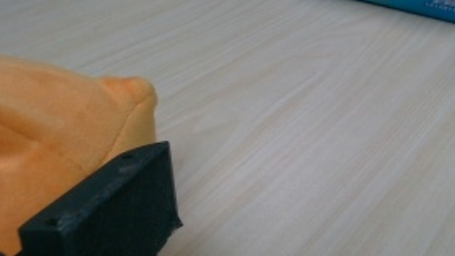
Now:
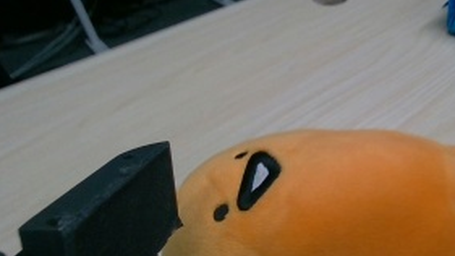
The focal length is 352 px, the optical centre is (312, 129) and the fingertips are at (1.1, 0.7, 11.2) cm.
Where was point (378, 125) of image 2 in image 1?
[168, 83]
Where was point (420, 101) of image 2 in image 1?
[231, 54]
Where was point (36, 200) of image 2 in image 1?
out of view
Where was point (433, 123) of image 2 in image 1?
[235, 77]
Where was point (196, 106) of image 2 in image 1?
out of view
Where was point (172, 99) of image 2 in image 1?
out of view
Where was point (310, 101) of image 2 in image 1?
[99, 62]
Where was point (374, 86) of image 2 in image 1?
[185, 42]
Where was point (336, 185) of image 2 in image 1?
out of view
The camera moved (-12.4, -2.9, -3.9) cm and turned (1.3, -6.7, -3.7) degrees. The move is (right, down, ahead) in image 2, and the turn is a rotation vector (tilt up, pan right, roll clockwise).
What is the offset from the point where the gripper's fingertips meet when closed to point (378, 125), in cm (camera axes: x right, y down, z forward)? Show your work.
Match in image 1: (168, 83)
Lens distortion: small
Corrected for the turn = (168, 83) rotated by (-1.3, 6.7, 3.7) degrees = (217, 85)
Shift in x = 217 - 378 = -161 px
Pixels from centre = 217 - 312 = -95 px
Depth = (focal length · move right - pixels from centre · move ahead) / shift = (352 · (-12.4) - (-95) · (-3.9)) / (-161) = (-4364.8 - 370.5) / (-161) = -4735.3 / (-161) = 29.4 cm
Right of the camera = (x - centre x) · depth / focal length = (378 - 312) · 29.4 / 352 = 5.5 cm
Down from the camera = (y - centre y) · depth / focal length = (125 - 129) · 29.4 / 352 = -0.3 cm
Offset = (right, down, depth) - fingertips = (5.5, -0.3, 29.4) - (1.1, 0.7, 11.2) = (4.4, -1.0, 18.2) cm
Between the fingers? no
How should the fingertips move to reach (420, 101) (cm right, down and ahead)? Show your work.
Match in image 1: (231, 54)
Lens distortion: small
Corrected for the turn = (231, 54) rotated by (-1.3, 6.7, 3.7) degrees = (278, 60)
Shift in x = 278 - 420 = -142 px
Pixels from centre = 278 - 312 = -34 px
Depth = (focal length · move right - pixels from centre · move ahead) / shift = (352 · (-12.4) - (-34) · (-3.9)) / (-142) = (-4364.8 - 132.6) / (-142) = -4497.4 / (-142) = 31.7 cm
Right of the camera = (x - centre x) · depth / focal length = (420 - 312) · 31.7 / 352 = 9.7 cm
Down from the camera = (y - centre y) · depth / focal length = (101 - 129) · 31.7 / 352 = -2.5 cm
Offset = (right, down, depth) - fingertips = (9.7, -2.5, 31.7) - (1.1, 0.7, 11.2) = (8.6, -3.2, 20.5) cm
Between the fingers? no
